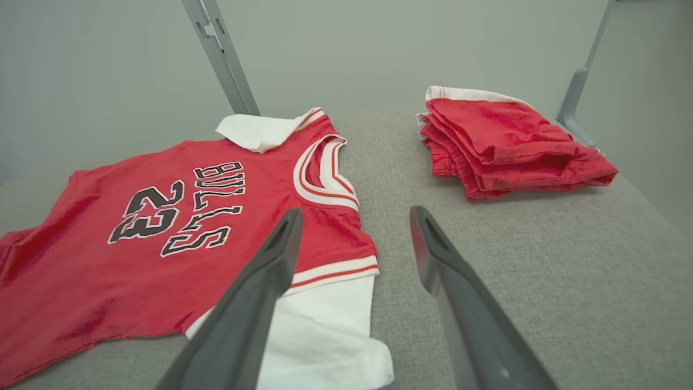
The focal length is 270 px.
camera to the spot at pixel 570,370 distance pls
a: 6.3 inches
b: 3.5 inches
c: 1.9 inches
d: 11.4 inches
a
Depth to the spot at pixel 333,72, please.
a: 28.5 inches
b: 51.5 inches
a
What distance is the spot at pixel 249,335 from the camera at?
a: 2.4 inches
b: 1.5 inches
a
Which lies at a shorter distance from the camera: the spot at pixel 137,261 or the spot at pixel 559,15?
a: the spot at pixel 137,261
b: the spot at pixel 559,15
a
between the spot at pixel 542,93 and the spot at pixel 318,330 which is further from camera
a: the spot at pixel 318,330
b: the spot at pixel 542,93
b
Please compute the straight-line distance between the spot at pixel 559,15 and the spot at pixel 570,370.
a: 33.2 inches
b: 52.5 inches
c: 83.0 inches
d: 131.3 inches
a
